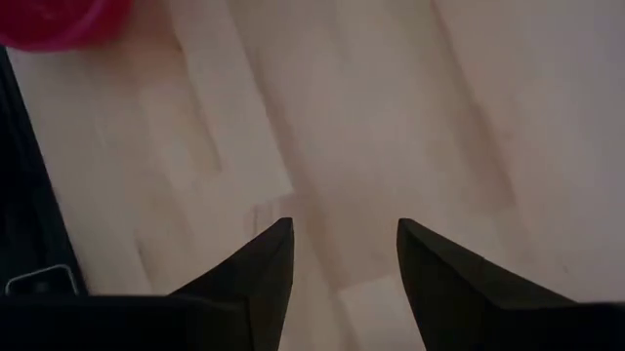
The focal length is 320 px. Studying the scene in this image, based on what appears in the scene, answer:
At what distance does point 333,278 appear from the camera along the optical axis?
22.6cm

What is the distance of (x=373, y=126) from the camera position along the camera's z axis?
22.1cm

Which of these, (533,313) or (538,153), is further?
(538,153)

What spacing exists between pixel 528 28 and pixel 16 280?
38.9cm

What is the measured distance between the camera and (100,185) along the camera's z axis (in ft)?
0.836

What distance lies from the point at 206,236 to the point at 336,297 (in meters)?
0.107

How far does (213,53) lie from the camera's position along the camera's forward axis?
239 mm

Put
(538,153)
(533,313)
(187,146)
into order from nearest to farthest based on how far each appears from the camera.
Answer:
(533,313), (538,153), (187,146)

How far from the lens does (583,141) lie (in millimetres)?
199

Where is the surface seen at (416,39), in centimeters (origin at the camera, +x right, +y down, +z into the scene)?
(7.1, -9.4, 21.6)

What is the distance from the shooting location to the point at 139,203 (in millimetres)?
250

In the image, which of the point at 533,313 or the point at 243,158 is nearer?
the point at 533,313

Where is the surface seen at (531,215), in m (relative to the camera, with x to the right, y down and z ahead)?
(0.143, 0.026, 0.205)

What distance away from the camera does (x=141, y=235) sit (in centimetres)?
24.9

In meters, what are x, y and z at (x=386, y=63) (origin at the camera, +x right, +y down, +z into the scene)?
(0.051, -0.078, 0.220)

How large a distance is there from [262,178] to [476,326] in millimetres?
188

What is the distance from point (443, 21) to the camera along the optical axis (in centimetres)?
21.3

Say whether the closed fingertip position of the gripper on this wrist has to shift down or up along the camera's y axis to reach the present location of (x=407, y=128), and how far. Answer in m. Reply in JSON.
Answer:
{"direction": "up", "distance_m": 0.052}

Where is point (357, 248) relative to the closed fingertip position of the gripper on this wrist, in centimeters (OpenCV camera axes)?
(2.1, 3.2, 11.4)

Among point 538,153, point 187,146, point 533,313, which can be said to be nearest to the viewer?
point 533,313

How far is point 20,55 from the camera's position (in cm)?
26.5

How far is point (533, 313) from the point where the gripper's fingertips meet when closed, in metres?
0.066

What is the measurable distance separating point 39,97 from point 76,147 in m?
0.055

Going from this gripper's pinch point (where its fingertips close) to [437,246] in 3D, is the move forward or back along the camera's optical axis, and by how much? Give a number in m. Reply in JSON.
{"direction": "back", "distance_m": 0.027}

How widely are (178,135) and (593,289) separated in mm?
304

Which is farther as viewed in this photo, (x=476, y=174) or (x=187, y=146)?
(x=187, y=146)

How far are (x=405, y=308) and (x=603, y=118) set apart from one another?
0.577 ft
